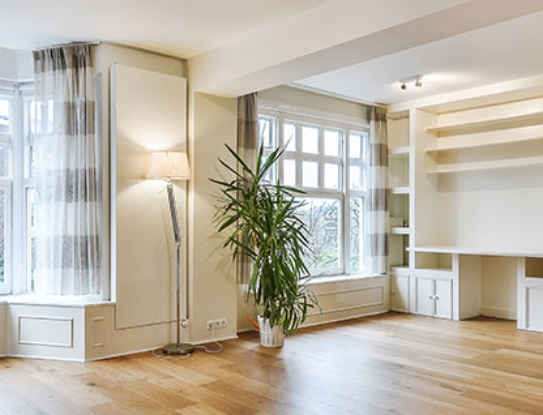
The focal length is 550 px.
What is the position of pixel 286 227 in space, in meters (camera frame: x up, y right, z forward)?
(-0.20, 0.16, 5.32)

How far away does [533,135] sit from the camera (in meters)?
5.88

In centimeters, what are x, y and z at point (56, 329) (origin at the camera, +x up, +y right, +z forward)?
(-106, -180, 496)

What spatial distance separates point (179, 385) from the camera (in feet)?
13.1

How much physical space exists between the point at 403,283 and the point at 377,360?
8.74 feet

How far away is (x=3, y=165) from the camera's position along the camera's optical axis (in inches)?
219

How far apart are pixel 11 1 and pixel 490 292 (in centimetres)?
565

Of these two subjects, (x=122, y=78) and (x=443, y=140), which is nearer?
(x=122, y=78)

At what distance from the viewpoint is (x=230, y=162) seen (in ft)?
18.8

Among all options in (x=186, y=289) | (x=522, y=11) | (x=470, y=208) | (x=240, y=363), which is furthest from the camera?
(x=470, y=208)

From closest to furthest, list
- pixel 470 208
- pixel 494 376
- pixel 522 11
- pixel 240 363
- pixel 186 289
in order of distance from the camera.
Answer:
pixel 522 11 < pixel 494 376 < pixel 240 363 < pixel 186 289 < pixel 470 208

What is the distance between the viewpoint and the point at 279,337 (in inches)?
206

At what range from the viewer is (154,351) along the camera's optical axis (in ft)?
16.8

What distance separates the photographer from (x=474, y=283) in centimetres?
662

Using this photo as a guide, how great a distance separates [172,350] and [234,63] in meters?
2.57

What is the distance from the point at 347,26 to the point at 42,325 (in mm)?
3528

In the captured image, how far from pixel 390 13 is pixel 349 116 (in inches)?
136

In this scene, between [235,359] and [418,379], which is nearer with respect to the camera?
[418,379]

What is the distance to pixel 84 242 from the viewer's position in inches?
203

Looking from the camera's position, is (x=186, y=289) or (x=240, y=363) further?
(x=186, y=289)

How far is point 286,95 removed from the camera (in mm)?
6395

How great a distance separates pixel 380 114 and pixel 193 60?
2616 mm

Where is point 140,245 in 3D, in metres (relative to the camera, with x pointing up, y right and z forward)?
(-0.36, -1.14, 5.17)
